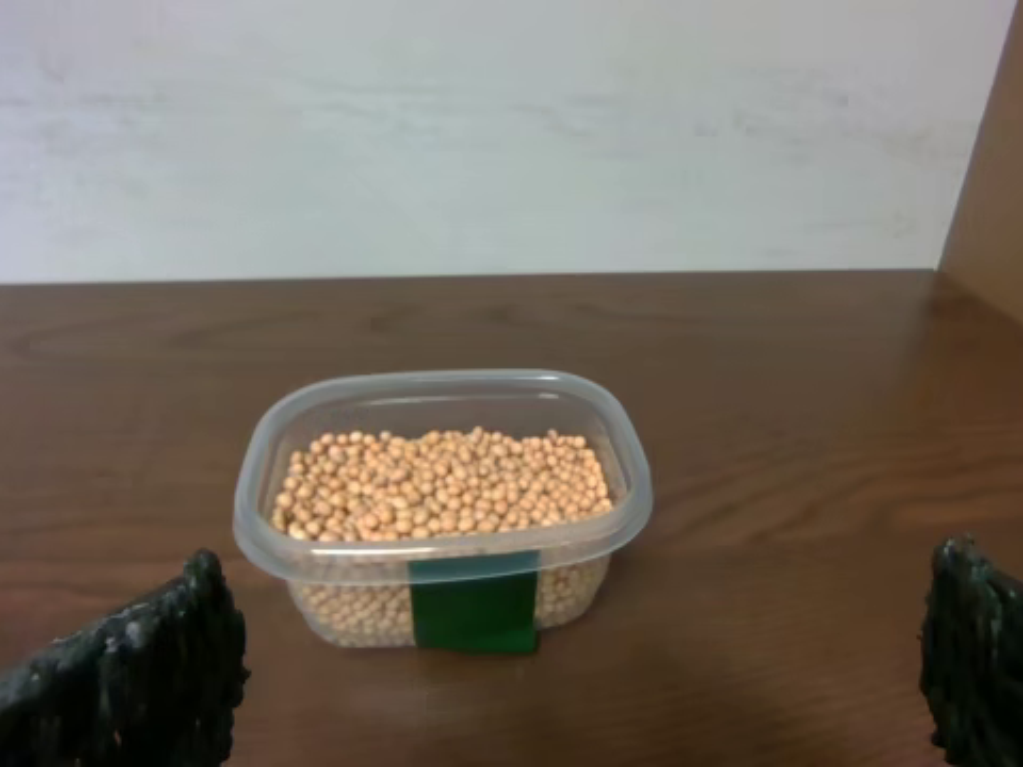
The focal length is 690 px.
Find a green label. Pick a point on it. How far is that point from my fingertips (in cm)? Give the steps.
Where the fingertips would meet: pixel (567, 633), depth ≈ 9.5 cm
Green label: pixel (474, 614), depth ≈ 26.1 cm
Ahead = object depth - fingertip depth = 26.1 - 9.5 = 16.6 cm
Right of the fingertips ≈ -3.6 cm
Down from the fingertips ≈ 5.4 cm
Total distance = √(ahead² + right² + down²) = √(16.6² + (-3.6)² + 5.4²) = 17.8 cm
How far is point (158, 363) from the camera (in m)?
0.46
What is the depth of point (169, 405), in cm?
42.2
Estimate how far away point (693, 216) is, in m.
0.62
